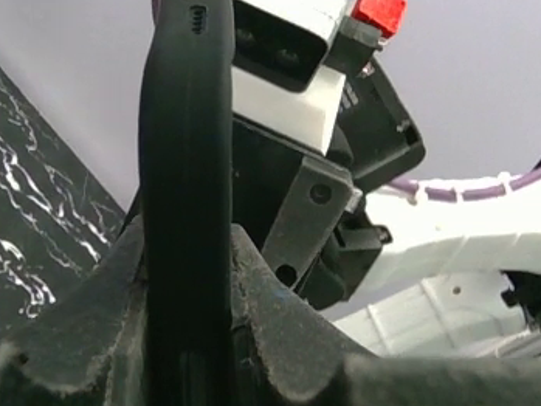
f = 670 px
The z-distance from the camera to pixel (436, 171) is 794 mm.
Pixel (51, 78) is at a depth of 808 mm.
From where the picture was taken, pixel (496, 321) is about 546 mm away.
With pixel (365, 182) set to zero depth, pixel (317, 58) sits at -105 mm.
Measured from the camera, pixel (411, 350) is 557 mm away.
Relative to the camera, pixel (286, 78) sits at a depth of 258 mm.
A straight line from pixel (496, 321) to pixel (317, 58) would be 371 mm long.
